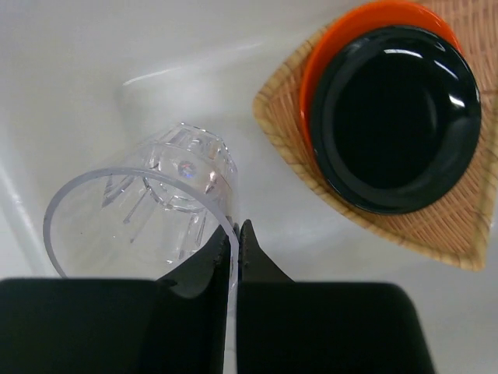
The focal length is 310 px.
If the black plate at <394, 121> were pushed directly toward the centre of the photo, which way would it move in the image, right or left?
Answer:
Left.
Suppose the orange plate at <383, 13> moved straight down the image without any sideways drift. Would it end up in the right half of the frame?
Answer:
Yes.
